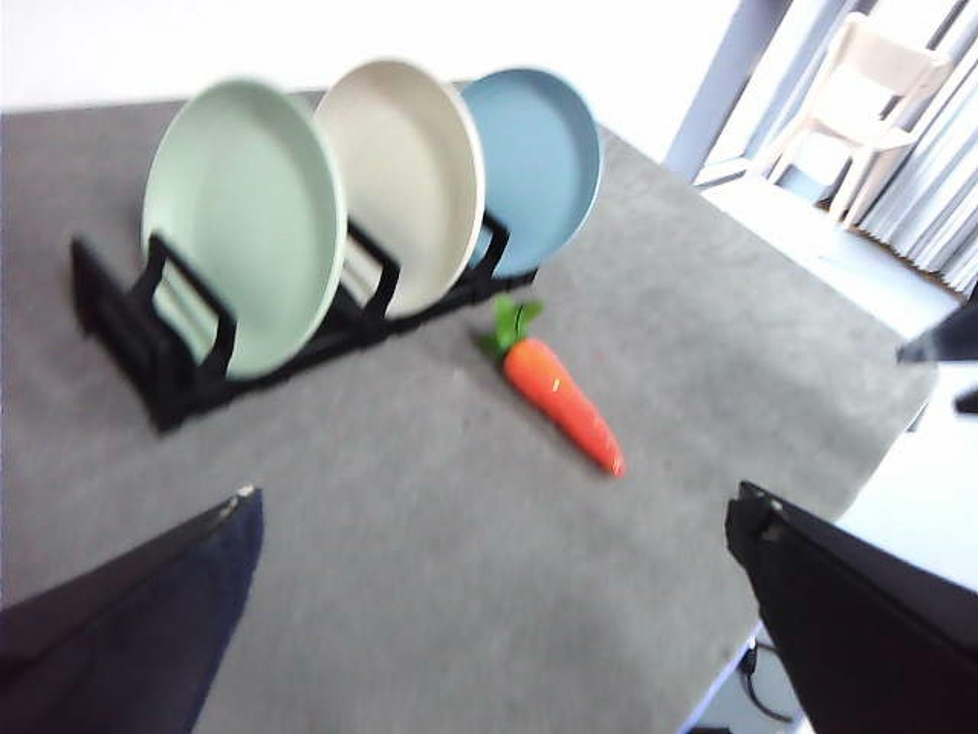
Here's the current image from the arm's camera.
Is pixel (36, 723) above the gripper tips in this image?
No.
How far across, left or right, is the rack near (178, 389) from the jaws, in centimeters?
Best guess: 21.7 centimeters left.
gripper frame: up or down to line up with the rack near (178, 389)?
In the gripper's frame, pointing straight at the rack near (178, 389) requires the gripper to move down.
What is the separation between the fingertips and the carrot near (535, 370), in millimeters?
Close to 445 millimeters.
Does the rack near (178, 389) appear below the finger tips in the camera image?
No.
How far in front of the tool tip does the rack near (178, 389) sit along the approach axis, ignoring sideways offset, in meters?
Estimated 0.321 meters.
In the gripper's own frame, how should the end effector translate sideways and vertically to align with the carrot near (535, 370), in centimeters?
It's 2.9 centimeters right and 13.2 centimeters down in the gripper's frame.
